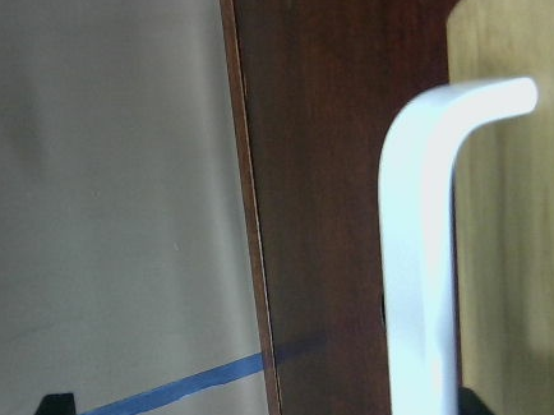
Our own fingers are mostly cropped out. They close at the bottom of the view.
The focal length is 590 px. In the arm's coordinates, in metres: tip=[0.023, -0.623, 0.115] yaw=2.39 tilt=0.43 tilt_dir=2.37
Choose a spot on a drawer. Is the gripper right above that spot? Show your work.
Drawer: pixel (331, 203)
Going straight down, the gripper lands at: (127, 294)
Gap right in the image ≈ 0.055 m
Gap up in the image ≈ 0.046 m
Image right, in the arm's axes = (cos(yaw), sin(yaw)) = (cos(2.39), sin(2.39)) = (-0.731, 0.683)
Image up, in the arm's axes = (-sin(yaw), cos(yaw)) = (-0.683, -0.731)
Move = gap right * image right + gap up * image up = 0.055 * (-0.731, 0.683) + 0.046 * (-0.683, -0.731) = (-0.072, 0.004) m
Target = tip + move = (0.023, -0.623) + (-0.072, 0.004) = (-0.049, -0.619) m
Length of the move = sqrt((-0.072)^2 + 0.004^2) = 0.072 m
Lined up (within 0.02 m)? 0.072 >= 0.02, so no
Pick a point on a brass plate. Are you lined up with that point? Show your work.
Brass plate: pixel (509, 203)
Going straight down, the gripper lands at: (127, 294)
Gap right in the image ≈ 0.039 m
Gap up in the image ≈ 0.057 m
Image right, in the arm's axes = (cos(yaw), sin(yaw)) = (cos(2.39), sin(2.39)) = (-0.731, 0.683)
Image up, in the arm's axes = (-sin(yaw), cos(yaw)) = (-0.683, -0.731)
Move = gap right * image right + gap up * image up = 0.039 * (-0.731, 0.683) + 0.057 * (-0.683, -0.731) = (-0.067, -0.015) m
Target = tip + move = (0.023, -0.623) + (-0.067, -0.015) = (-0.044, -0.638) m
Length of the move = sqrt((-0.067)^2 + (-0.015)^2) = 0.069 m
Lined up (within 0.02 m)? 0.069 >= 0.02, so no
